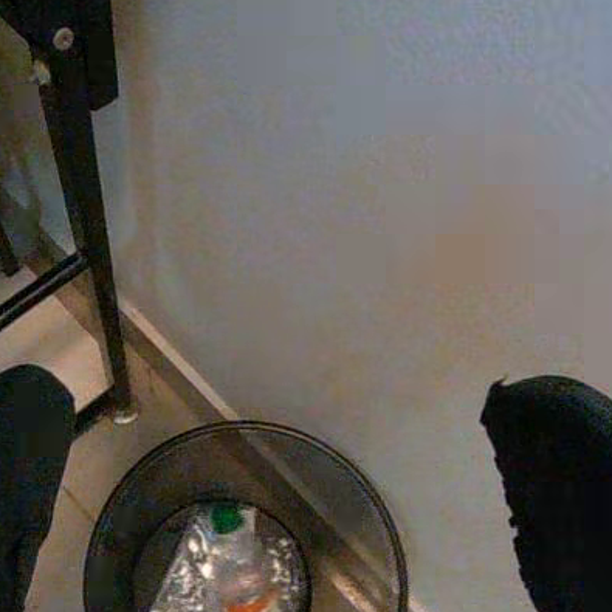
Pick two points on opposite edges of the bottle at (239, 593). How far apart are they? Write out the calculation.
Real size ≈ 5.6 cm
Endpoints: (220, 599), (271, 586)
Apparent size = √((271 − 220)² + (599 − 586)²) = 53 px
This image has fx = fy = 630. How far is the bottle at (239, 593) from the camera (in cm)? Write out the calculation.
Depth = focal length × real size ÷ apparent size = 630 × 5.6 ÷ 53 = 66.6 cm
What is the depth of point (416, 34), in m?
0.236
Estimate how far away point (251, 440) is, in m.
0.633
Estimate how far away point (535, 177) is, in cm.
23.5
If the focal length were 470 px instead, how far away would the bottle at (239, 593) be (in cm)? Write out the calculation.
Depth = focal length × real size ÷ apparent size = 470 × 5.6 ÷ 53 = 49.7 cm
